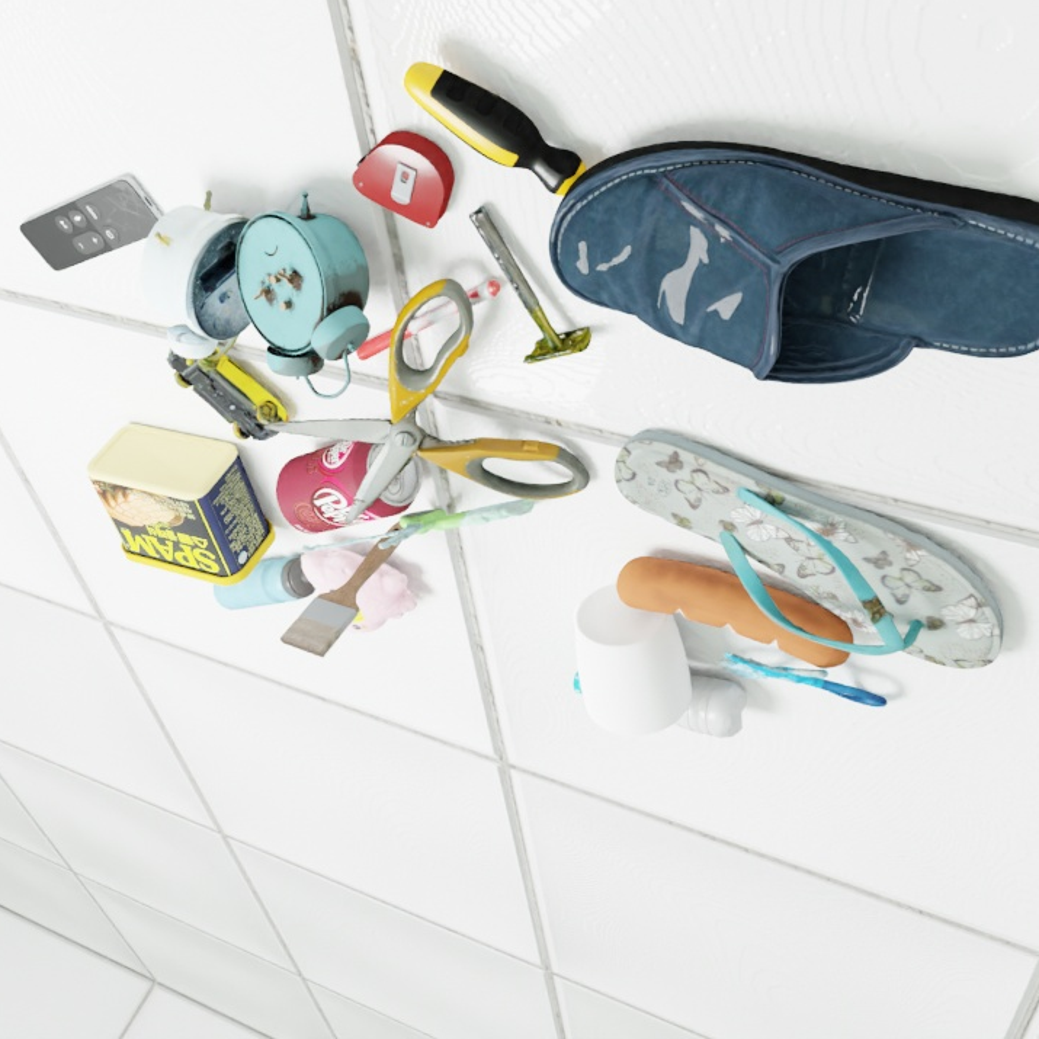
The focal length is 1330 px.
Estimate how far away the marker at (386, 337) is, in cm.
86.9
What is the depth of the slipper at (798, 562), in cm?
83.8
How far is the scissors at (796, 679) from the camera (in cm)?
93.3
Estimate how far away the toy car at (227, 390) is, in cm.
101.6
